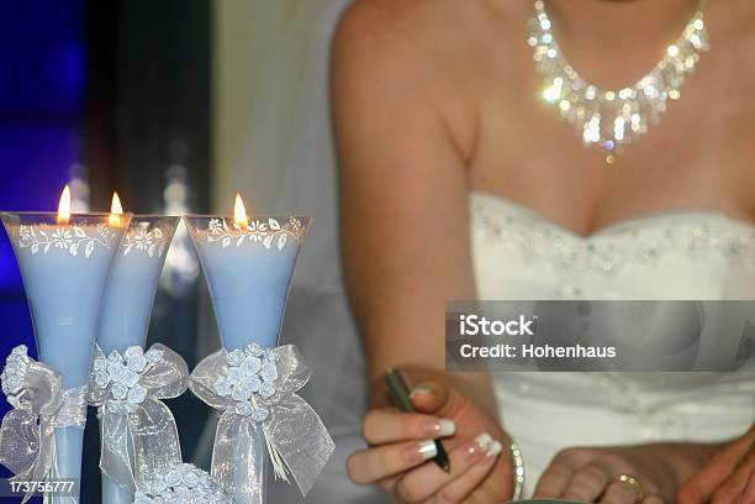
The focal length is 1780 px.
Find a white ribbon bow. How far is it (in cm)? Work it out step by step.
Position in the image: (137, 411)
Endpoints: (132, 491), (140, 347)
Span in pixels = √((140 − 132)² + (491 − 347)²) = 144 px
Real span ≈ 7.7 cm
Depth = focal length × real span / span in pixels = 1780 × 7.7 / 144 = 95.2 cm
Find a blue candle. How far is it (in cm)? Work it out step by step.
Position in the image: (248, 273)
Endpoints: (248, 224), (249, 342)
Span in pixels = √((249 − 248)² + (342 − 224)²) = 118 px
Real span ≈ 6.3 cm
Depth = focal length × real span / span in pixels = 1780 × 6.3 / 118 = 95.0 cm
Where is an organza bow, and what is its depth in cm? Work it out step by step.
Position in the image: (262, 418)
Endpoints: (237, 350), (302, 493)
Span in pixels = √((302 − 237)² + (493 − 350)²) = 157 px
Real span ≈ 8.4 cm
Depth = focal length × real span / span in pixels = 1780 × 8.4 / 157 = 95.2 cm
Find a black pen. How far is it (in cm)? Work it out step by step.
Position in the image: (406, 407)
Endpoints: (386, 371), (449, 471)
Span in pixels = √((449 − 386)² + (471 − 371)²) = 118 px
Real span ≈ 7.6 cm
Depth = focal length × real span / span in pixels = 1780 × 7.6 / 118 = 114.6 cm
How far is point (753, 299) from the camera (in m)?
1.502
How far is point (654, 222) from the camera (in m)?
1.507
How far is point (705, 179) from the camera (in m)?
1.541
